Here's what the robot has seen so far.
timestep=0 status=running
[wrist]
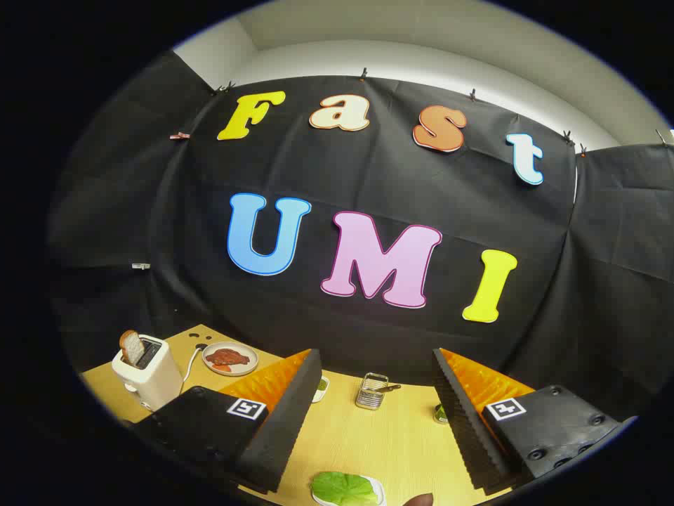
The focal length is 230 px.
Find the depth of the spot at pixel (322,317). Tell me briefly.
I'd say 757 mm.
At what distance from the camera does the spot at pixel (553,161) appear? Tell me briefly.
573 mm or so.
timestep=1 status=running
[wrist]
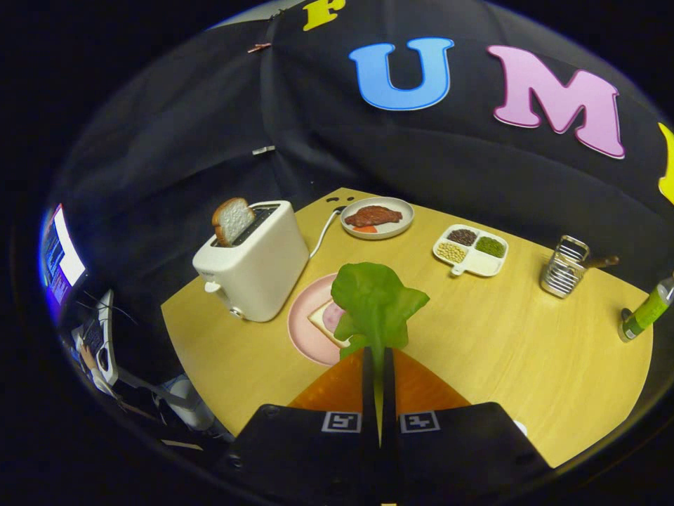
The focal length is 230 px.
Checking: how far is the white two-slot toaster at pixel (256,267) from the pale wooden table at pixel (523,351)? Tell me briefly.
About 459 mm, straight-line.
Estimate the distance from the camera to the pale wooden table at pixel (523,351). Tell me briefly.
Somewhere near 239 mm.
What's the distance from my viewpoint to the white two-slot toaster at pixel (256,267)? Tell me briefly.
The depth is 360 mm.
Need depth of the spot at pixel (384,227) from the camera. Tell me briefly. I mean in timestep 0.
Estimated at 709 mm.
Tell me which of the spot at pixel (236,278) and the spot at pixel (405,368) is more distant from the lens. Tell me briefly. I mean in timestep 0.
Farther: the spot at pixel (236,278)
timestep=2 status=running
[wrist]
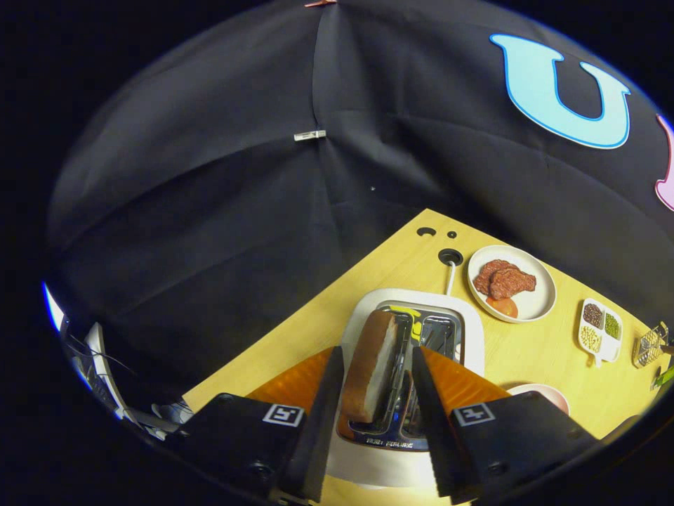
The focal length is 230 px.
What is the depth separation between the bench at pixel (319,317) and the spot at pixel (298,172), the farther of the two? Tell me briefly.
The gap is 297 mm.
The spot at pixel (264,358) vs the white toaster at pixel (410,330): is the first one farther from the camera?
yes
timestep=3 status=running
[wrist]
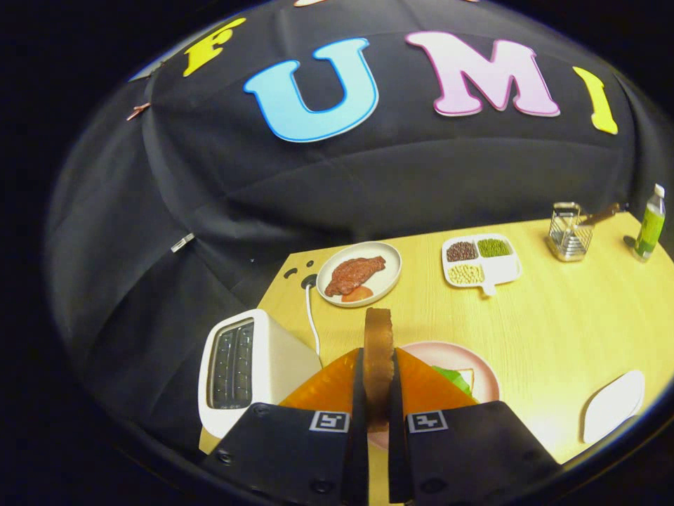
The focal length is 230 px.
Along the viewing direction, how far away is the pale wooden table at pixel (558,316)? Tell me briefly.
About 222 mm.
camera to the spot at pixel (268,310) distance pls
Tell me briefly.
I'd estimate 549 mm.
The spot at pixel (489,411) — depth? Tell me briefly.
50 mm or so.
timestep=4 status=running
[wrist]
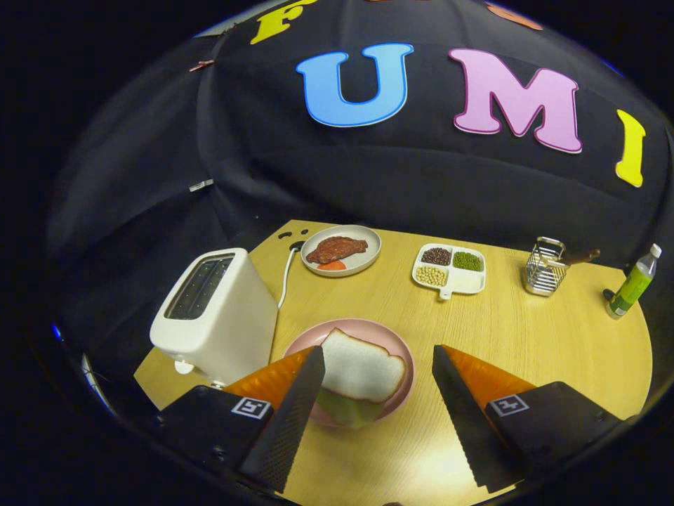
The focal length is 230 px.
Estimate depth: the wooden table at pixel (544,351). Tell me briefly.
227 mm.
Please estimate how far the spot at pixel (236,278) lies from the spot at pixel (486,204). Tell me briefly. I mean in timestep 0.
roughly 955 mm
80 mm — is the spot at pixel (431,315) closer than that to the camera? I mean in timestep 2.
no
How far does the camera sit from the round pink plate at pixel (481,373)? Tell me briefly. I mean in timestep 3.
I'd estimate 216 mm.
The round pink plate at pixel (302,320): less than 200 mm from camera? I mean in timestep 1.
no
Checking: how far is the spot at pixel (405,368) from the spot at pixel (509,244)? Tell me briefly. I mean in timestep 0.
About 644 mm, straight-line.
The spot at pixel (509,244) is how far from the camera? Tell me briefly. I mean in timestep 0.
639 mm from the camera.
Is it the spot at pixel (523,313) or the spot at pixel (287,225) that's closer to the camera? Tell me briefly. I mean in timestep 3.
The spot at pixel (523,313) is closer to the camera.
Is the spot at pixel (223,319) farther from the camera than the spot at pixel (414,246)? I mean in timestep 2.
yes
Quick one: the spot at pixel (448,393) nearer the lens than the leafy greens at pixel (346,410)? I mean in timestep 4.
yes
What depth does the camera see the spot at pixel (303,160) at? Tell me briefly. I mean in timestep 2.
667 mm.
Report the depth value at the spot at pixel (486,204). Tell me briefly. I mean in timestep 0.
The spot at pixel (486,204) sits about 652 mm away.
